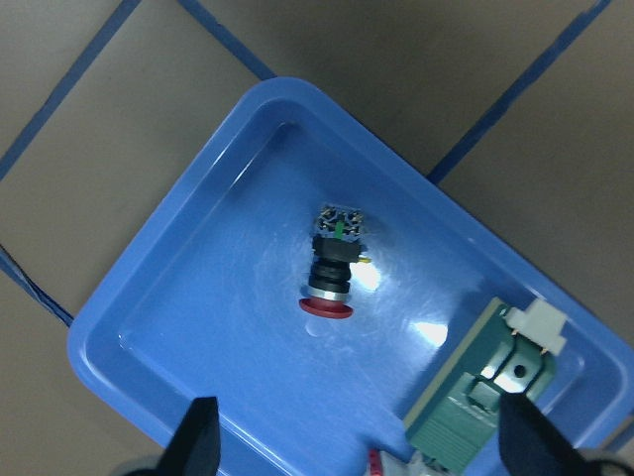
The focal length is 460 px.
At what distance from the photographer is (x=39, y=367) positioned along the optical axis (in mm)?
356

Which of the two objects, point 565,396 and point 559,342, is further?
point 565,396

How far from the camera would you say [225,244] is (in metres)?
0.336

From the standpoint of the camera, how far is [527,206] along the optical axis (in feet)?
1.073

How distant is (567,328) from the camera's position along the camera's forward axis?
311 millimetres

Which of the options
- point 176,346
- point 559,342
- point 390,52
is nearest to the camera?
point 559,342

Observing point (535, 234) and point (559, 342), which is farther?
point (535, 234)

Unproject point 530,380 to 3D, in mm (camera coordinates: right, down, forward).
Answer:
(133, 89, 290)

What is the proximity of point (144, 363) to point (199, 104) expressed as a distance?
0.196 metres

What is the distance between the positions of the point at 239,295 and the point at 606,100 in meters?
0.293

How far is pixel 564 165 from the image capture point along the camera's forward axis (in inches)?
12.70

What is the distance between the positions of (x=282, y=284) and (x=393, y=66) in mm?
172

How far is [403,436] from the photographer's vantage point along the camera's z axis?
1.135 ft

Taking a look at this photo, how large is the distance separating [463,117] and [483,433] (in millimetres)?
216

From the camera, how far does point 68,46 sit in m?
0.324

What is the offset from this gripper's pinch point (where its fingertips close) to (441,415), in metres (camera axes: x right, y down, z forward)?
(0.069, 0.061, 0.149)

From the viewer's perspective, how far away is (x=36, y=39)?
324 mm

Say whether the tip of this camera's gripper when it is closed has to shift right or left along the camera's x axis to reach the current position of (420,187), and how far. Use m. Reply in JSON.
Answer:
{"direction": "right", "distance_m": 0.053}

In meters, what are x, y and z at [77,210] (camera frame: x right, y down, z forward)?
(-0.179, -0.021, 0.339)

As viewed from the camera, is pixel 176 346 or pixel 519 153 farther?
pixel 176 346

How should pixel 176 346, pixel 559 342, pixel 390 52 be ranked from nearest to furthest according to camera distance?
pixel 559 342, pixel 390 52, pixel 176 346

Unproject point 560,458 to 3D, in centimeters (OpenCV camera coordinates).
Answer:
(5.8, 5.2, 10.9)

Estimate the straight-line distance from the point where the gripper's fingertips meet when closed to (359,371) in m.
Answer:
0.188

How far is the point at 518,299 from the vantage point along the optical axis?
1.038ft

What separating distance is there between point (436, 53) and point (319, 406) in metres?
0.268

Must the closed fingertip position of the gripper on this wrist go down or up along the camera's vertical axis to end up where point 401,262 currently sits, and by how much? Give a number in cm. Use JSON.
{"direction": "up", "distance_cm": 4.1}

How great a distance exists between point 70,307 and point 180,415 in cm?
11.7
